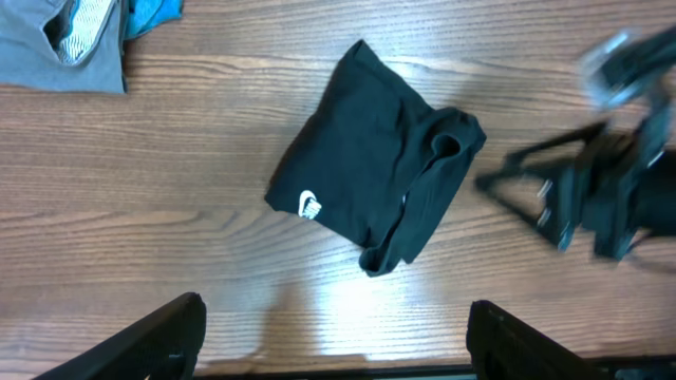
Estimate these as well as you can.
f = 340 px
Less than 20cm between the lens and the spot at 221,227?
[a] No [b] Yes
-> a
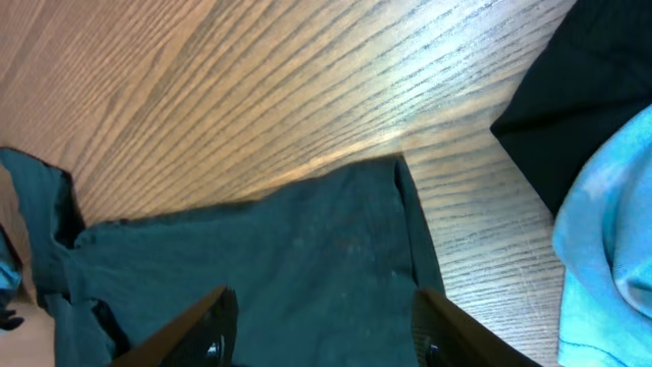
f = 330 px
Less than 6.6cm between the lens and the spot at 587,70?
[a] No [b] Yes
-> a
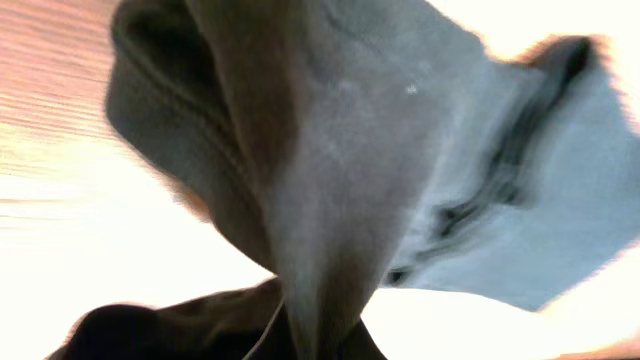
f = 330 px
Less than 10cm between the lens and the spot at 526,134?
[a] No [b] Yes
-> a
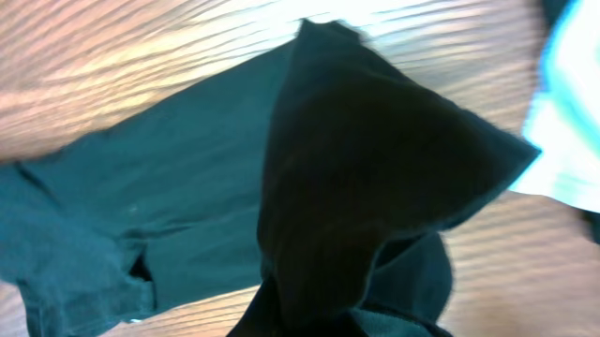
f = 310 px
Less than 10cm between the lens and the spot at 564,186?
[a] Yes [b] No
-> b
